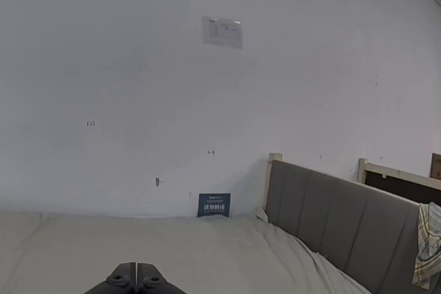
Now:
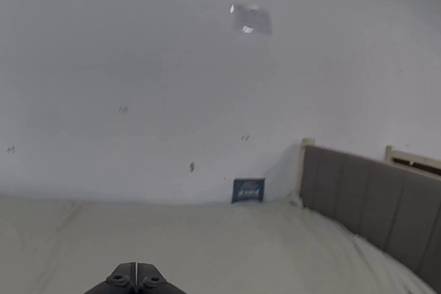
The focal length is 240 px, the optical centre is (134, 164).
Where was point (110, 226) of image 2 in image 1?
[73, 240]
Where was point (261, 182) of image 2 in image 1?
[226, 196]
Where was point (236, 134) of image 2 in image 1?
[202, 149]
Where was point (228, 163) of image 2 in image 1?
[194, 178]
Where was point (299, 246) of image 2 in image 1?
[256, 263]
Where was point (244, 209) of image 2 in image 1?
[209, 224]
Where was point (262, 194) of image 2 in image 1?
[228, 209]
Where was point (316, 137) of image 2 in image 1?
[283, 152]
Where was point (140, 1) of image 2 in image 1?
[111, 16]
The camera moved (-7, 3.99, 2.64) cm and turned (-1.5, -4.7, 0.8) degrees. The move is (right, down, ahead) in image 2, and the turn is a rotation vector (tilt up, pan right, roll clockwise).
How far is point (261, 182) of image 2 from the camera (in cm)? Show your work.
Same point in image 1: (226, 196)
Lens distortion: too large to triangulate
Depth ≈ 116.0 cm
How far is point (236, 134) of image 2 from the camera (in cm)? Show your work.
Same point in image 1: (202, 149)
Lens distortion: too large to triangulate
Depth ≈ 113.3 cm
